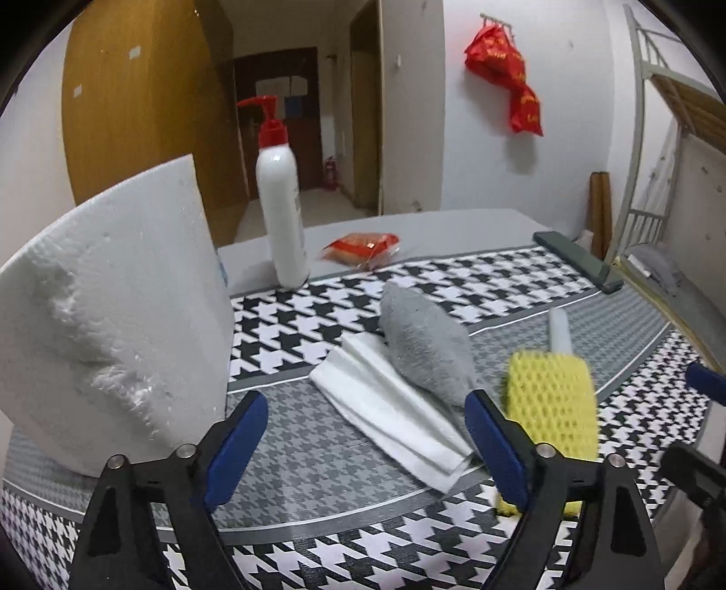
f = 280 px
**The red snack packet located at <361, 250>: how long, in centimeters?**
approx. 9.2 cm

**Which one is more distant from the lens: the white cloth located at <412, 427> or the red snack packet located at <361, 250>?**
the red snack packet

